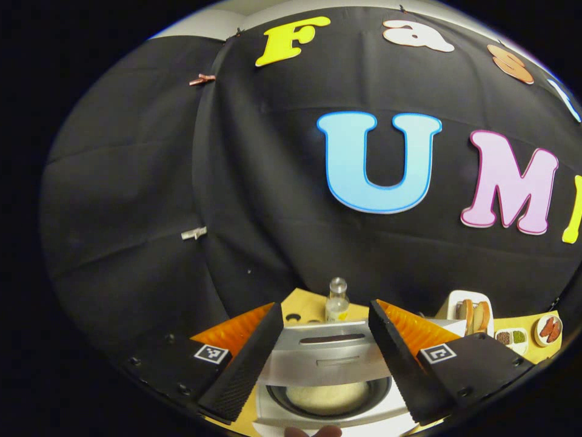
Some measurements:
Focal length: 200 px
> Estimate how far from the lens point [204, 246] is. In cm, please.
77.4
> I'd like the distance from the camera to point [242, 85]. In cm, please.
53.4
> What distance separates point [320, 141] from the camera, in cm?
48.3
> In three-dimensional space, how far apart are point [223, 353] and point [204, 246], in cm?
78.5
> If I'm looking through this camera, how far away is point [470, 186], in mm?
321
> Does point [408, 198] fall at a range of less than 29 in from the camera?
Yes
